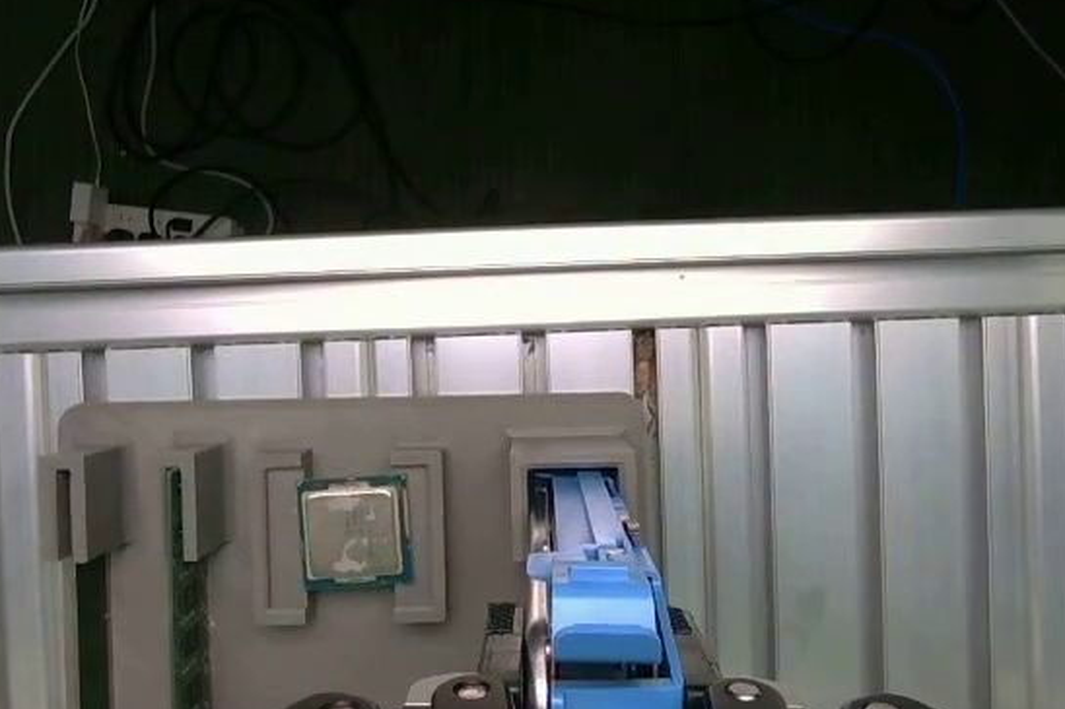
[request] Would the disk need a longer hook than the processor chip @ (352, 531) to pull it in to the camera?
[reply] no
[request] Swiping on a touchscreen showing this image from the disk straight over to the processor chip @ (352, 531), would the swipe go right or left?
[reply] left
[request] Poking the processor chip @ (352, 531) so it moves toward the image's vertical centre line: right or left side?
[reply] left
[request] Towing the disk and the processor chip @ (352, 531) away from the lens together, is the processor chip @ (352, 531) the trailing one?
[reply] no
